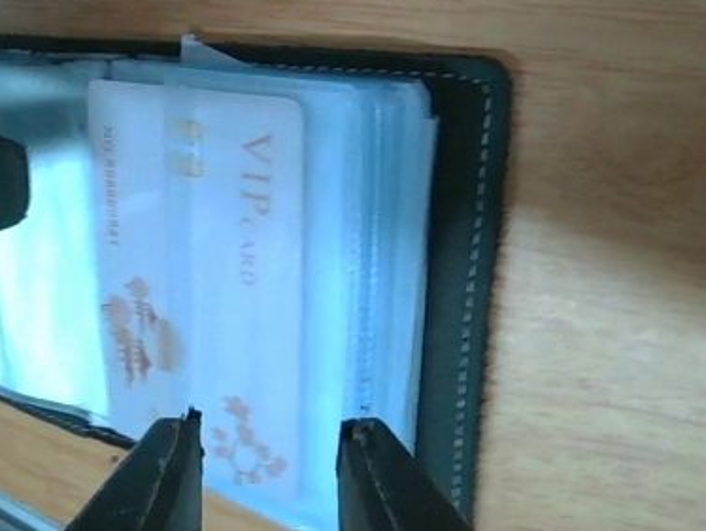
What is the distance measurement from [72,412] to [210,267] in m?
0.07

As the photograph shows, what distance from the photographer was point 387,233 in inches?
5.13

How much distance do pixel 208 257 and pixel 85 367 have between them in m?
0.06

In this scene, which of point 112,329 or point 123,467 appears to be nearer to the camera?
point 123,467

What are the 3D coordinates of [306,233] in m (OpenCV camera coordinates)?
(-0.009, -0.006, 0.136)

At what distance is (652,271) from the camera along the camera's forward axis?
0.13 m

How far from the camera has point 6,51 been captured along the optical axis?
16.5cm

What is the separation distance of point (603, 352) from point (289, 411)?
0.06 m

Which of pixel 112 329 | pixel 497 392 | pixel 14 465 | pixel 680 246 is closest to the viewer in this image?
pixel 680 246

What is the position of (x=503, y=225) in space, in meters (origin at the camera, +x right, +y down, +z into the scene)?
(0.026, -0.007, 0.135)

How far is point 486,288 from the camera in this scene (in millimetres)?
136

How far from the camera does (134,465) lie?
7.8 centimetres

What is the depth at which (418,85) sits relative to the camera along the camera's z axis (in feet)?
0.40

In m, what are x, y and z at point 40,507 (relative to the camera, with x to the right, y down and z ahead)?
(-0.095, 0.073, 0.223)

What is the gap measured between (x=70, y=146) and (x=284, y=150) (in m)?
0.06

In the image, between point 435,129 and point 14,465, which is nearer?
point 435,129

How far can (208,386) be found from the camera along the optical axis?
160 millimetres

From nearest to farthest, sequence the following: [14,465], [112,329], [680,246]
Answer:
1. [680,246]
2. [112,329]
3. [14,465]

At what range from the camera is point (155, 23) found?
0.492ft

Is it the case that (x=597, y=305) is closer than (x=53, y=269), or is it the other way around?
(x=597, y=305)

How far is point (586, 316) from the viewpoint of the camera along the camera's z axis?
5.31 inches

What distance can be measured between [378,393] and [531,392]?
2.8 centimetres

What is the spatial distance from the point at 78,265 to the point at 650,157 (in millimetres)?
123
